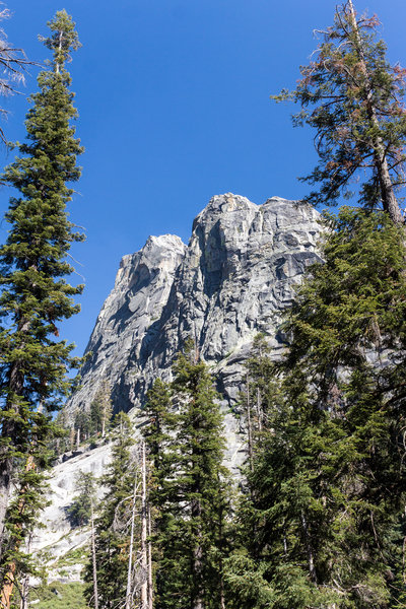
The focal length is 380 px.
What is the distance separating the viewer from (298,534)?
882 centimetres

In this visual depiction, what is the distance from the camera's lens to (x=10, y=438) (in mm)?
10102

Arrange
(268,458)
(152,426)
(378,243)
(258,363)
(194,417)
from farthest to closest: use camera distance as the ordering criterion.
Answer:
1. (258,363)
2. (152,426)
3. (194,417)
4. (268,458)
5. (378,243)

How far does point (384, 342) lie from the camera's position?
7547 millimetres

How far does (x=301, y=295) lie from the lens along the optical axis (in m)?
10.1

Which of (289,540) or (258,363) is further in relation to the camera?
(258,363)

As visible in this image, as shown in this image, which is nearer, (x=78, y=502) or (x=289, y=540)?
(x=289, y=540)

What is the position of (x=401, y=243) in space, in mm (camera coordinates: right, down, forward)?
(4274, -1323, 8164)

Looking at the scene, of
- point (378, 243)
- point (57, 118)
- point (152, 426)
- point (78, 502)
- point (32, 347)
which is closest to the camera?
point (378, 243)

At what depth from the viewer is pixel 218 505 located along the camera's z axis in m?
17.2

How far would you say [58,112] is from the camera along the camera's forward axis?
15320 millimetres

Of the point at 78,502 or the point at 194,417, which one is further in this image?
the point at 78,502

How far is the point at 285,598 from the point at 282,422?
4.54m

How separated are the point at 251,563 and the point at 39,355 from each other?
7927 millimetres

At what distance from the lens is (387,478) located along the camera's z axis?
7293 millimetres

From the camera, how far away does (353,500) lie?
7340 mm

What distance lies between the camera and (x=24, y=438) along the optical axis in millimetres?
11258

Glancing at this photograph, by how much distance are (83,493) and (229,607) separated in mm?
57710

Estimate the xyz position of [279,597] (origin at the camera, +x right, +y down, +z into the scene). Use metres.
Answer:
(1.42, 5.43, 7.03)

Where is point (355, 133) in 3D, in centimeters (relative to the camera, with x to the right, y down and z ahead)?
(397, -444, 985)

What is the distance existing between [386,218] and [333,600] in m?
7.68

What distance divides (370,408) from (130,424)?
991 inches

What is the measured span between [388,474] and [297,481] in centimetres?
172
